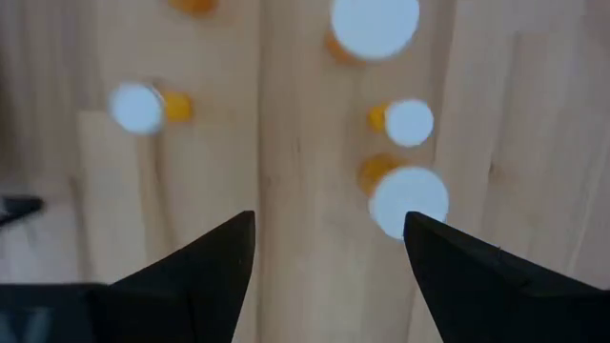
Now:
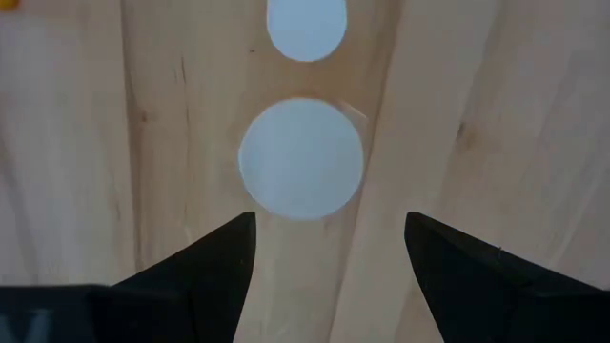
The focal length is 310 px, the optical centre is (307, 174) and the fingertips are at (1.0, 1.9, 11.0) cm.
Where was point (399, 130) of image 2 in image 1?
[448, 171]
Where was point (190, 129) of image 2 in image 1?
[303, 187]
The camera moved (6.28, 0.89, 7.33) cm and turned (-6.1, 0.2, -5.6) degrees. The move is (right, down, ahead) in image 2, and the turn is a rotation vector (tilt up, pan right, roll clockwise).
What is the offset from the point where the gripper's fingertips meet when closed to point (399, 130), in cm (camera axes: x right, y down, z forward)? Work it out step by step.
Same point in image 1: (448, 171)
Lens distortion: small
With the camera's turn undone = (448, 171) rotated by (6.1, -0.2, 5.6) degrees = (449, 152)
Disparity in x = 449 - 399 = 50 px
Pixels from centre = 449 - 307 = 142 px
Depth = (focal length × move right - pixels from centre × move ahead) / disparity = (310 × 6.28 - 142 × 7.33) / 50 = (1946.8 - 1040.86) / 50 = 905.94 / 50 = 18.1 cm
Right of the camera = (x - centre x) × depth / focal length = (399 - 307) × 18.1 / 310 = 5.4 cm
Down from the camera = (y - centre y) × depth / focal length = (130 - 174) × 18.1 / 310 = -2.6 cm
From the fingertips = (right, down, depth) - fingertips = (5.4, -2.6, 18.1) - (1.0, 1.9, 11.0) = (4.4, -4.5, 7.1) cm
Between the fingers? no
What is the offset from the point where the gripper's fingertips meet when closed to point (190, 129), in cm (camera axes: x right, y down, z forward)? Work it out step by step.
Same point in image 1: (303, 187)
Lens distortion: small
With the camera's turn undone = (303, 187) rotated by (6.1, -0.2, 5.6) degrees = (302, 154)
Disparity in x = 302 - 190 = 112 px
Pixels from centre = 302 - 307 = -5 px
Depth = (focal length × move right - pixels from centre × move ahead) / disparity = (310 × 6.28 - (-5) × 7.33) / 112 = (1946.8 - (-36.65)) / 112 = 1983.45 / 112 = 17.7 cm
Right of the camera = (x - centre x) × depth / focal length = (190 - 307) × 17.7 / 310 = -6.7 cm
Down from the camera = (y - centre y) × depth / focal length = (129 - 174) × 17.7 / 310 = -2.6 cm
From the fingertips = (right, down, depth) - fingertips = (-6.7, -2.6, 17.7) - (1.0, 1.9, 11.0) = (-7.7, -4.5, 6.7) cm
Between the fingers? no
